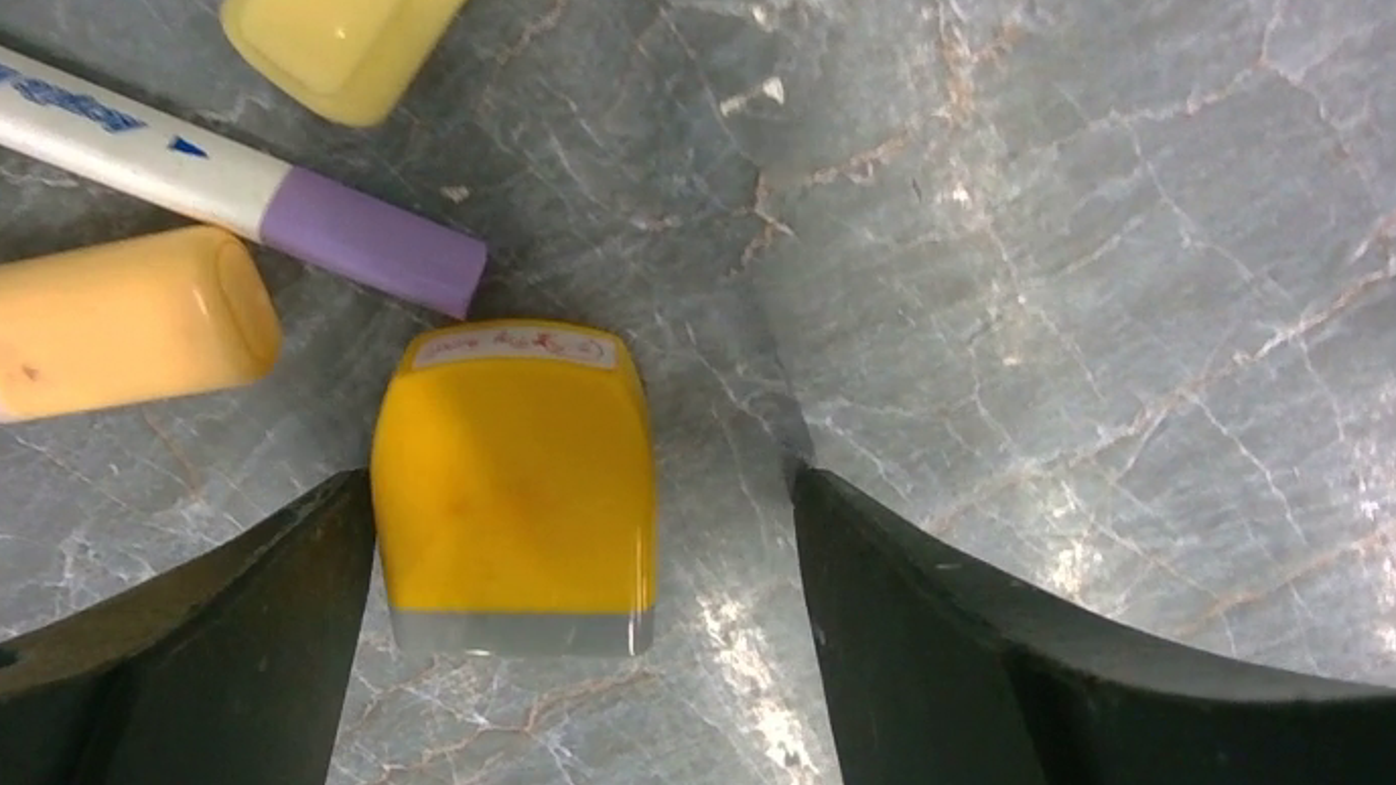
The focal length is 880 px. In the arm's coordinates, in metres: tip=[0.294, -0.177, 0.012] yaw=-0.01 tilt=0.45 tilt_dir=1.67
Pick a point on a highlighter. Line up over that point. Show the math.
Highlighter: at (118, 323)
Where the gripper would land: (584, 491)
Offset right in the picture ≈ -0.063 m
Offset up in the picture ≈ 0.036 m
Picture right, in the arm's axes = (cos(yaw), sin(yaw)) = (cos(-0.01), sin(-0.01)) = (1.000, -0.010)
Picture up, in the arm's axes = (-sin(yaw), cos(yaw)) = (0.010, 1.000)
Move = offset right × picture right + offset up × picture up = -0.063 × (1.000, -0.010) + 0.036 × (0.010, 1.000) = (-0.063, 0.037) m
Target = tip + move = (0.294, -0.177) + (-0.063, 0.037) = (0.231, -0.140) m
Length of the move = √((-0.063)² + 0.037²) = 0.073 m
Lined up before moving (within 0.02 m)? 0.073 ≥ 0.02, so no
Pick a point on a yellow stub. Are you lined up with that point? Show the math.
Yellow stub: at (514, 451)
Where the gripper would land: (584, 491)
Offset right in the picture ≈ -0.008 m
Offset up in the picture ≈ 0.021 m
Picture right, in the arm's axes = (cos(yaw), sin(yaw)) = (cos(-0.01), sin(-0.01)) = (1.000, -0.010)
Picture up, in the arm's axes = (-sin(yaw), cos(yaw)) = (0.010, 1.000)
Move = offset right × picture right + offset up × picture up = -0.008 × (1.000, -0.010) + 0.021 × (0.010, 1.000) = (-0.008, 0.021) m
Target = tip + move = (0.294, -0.177) + (-0.008, 0.021) = (0.286, -0.156) m
Length of the move = √((-0.008)² + 0.021²) = 0.022 m
Lined up (within 0.02 m)? 0.022 ≥ 0.02, so no
